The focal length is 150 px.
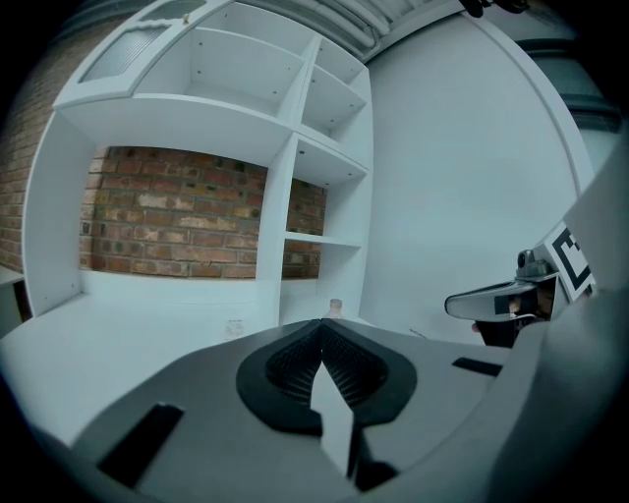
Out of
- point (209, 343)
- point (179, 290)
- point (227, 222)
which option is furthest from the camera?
point (227, 222)

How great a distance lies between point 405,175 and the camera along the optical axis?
64.9 cm

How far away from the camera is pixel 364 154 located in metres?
0.461

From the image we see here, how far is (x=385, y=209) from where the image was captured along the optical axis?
0.750 m

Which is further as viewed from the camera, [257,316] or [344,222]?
[344,222]

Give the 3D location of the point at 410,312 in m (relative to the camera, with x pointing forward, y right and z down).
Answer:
(0.595, 0.442, 0.295)

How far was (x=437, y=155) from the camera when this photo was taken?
0.502 meters

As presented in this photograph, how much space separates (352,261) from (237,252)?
16.90 inches

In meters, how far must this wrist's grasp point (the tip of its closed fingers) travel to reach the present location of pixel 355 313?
0.416

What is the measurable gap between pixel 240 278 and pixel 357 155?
24.04 inches

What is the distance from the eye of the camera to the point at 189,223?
16.92 inches

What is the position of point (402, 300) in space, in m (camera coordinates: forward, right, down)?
(0.636, 0.418, 0.242)

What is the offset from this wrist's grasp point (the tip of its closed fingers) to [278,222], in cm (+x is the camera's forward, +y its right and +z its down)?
(20.5, -8.9, -11.4)

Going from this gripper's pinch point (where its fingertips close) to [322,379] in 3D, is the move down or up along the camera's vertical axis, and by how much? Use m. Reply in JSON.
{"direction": "down", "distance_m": 0.179}

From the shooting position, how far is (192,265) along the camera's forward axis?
0.447 m

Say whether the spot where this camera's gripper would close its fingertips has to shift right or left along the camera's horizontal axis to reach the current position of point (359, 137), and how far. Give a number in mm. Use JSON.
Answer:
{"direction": "right", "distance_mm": 160}

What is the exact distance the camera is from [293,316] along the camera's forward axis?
1.378ft

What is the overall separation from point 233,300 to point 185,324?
191 millimetres

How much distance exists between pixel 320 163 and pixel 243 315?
520 millimetres

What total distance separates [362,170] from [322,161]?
0.130 metres

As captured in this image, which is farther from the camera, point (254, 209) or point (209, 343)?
point (254, 209)

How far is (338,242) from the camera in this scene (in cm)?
39.7

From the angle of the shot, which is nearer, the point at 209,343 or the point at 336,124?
the point at 209,343

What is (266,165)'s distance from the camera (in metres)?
0.483

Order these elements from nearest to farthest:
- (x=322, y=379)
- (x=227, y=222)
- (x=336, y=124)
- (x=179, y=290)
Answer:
(x=322, y=379)
(x=179, y=290)
(x=227, y=222)
(x=336, y=124)

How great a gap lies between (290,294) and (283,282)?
0.196 feet

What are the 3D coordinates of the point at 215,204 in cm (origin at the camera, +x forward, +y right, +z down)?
(47.4, -36.8, -16.7)
